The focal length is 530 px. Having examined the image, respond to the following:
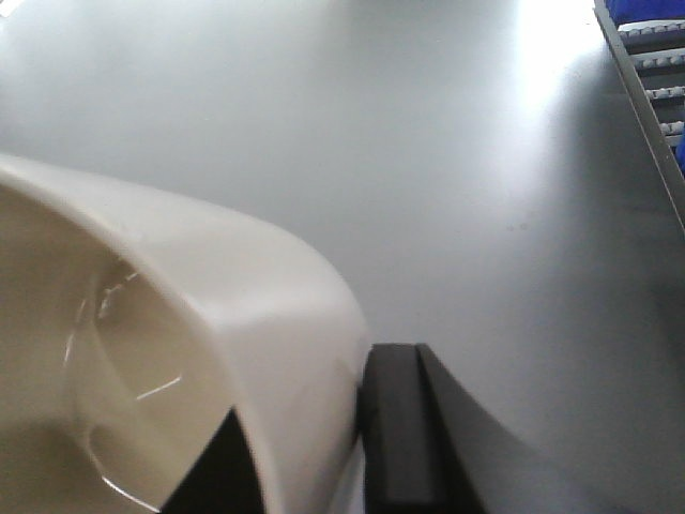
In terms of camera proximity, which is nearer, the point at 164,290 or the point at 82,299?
the point at 164,290

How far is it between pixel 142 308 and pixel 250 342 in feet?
0.313

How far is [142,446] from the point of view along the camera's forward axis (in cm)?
15.6

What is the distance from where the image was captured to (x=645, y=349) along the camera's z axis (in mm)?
1158

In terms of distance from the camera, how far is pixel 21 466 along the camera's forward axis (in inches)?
5.68

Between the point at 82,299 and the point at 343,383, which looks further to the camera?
the point at 82,299

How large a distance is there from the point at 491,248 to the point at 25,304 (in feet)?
4.287

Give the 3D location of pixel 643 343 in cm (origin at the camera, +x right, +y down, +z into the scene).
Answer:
(66.1, 22.8, 116.8)

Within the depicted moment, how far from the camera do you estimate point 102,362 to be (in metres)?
0.162

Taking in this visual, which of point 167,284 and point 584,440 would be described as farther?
point 584,440

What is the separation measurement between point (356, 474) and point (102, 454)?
89 millimetres

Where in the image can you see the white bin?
(204,269)

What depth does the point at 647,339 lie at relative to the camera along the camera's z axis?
1.173 metres

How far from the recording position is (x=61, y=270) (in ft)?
0.506

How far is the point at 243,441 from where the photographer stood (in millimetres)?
80

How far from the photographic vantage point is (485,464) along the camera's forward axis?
2.91 inches

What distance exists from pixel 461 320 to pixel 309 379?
121.1cm

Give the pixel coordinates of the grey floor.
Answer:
(322,107)

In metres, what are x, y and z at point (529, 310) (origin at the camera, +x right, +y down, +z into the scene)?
(0.440, 0.167, 1.245)
